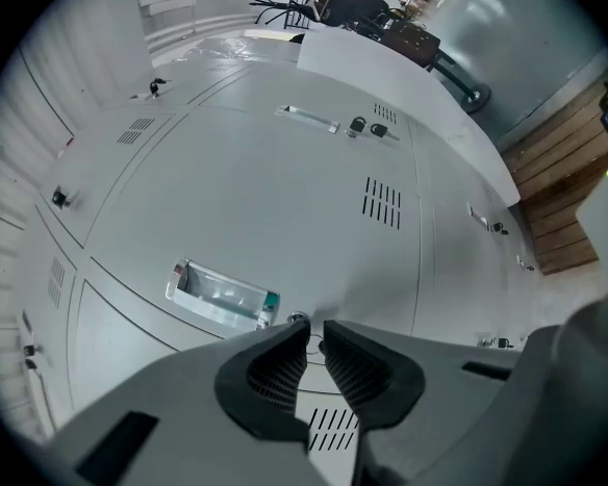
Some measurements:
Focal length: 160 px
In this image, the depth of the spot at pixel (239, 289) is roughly 14cm.
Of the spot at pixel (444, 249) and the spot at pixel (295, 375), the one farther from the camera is the spot at pixel (444, 249).
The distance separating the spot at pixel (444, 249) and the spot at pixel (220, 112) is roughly 44cm.
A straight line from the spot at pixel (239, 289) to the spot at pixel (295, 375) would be 9cm long.
